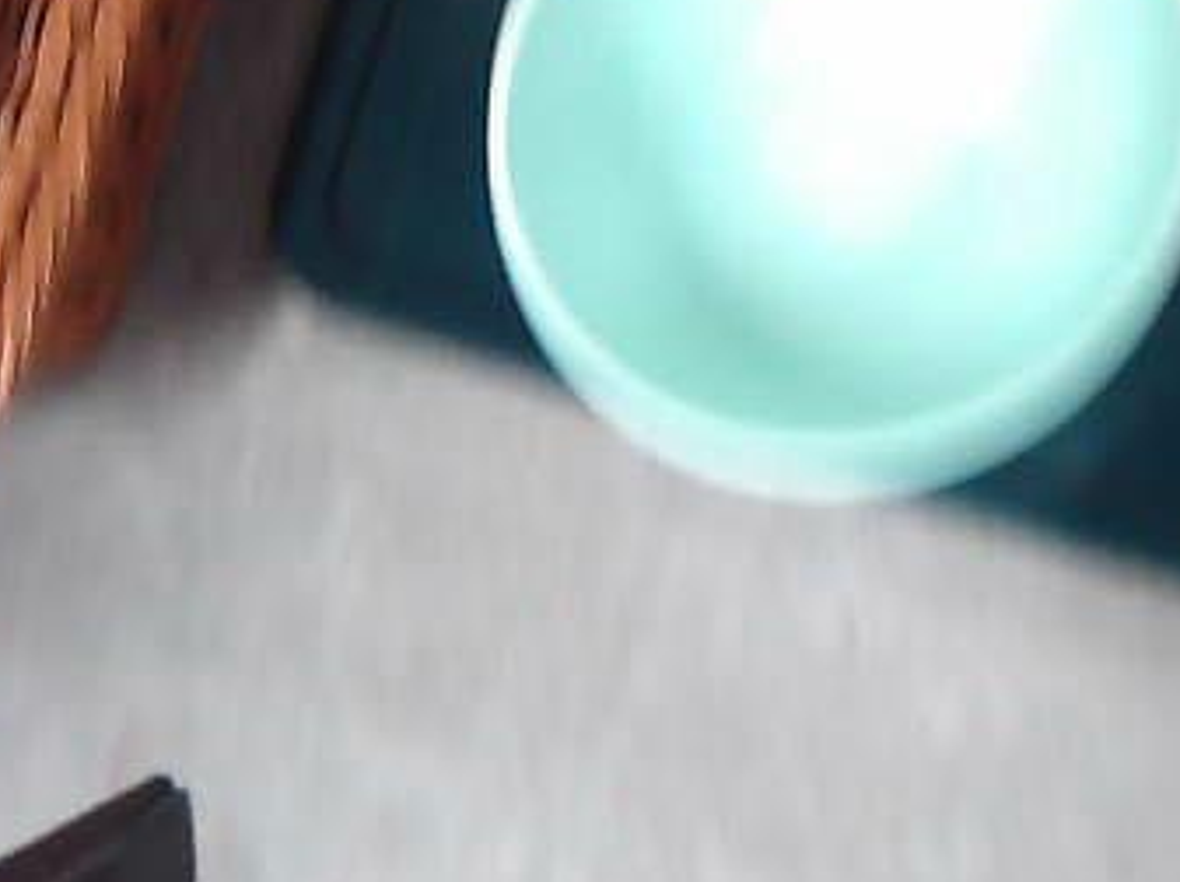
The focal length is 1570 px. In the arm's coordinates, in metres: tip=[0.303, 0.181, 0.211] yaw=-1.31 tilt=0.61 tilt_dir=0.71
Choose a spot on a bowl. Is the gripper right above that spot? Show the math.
Bowl: at (849, 103)
Where the gripper would land: (1046, 767)
Offset right in the picture ≈ -0.036 m
Offset up in the picture ≈ 0.130 m
Picture right, in the arm's axes = (cos(yaw), sin(yaw)) = (cos(-1.31), sin(-1.31)) = (0.258, -0.966)
Picture up, in the arm's axes = (-sin(yaw), cos(yaw)) = (0.966, 0.258)
Move = offset right × picture right + offset up × picture up = -0.036 × (0.258, -0.966) + 0.130 × (0.966, 0.258) = (0.116, 0.068) m
Goal = tip + move = (0.303, 0.181) + (0.116, 0.068) = (0.419, 0.249) m
Length of the move = √(0.116² + 0.068²) = 0.134 m
Lined up (within 0.02 m)? 0.134 ≥ 0.02, so no
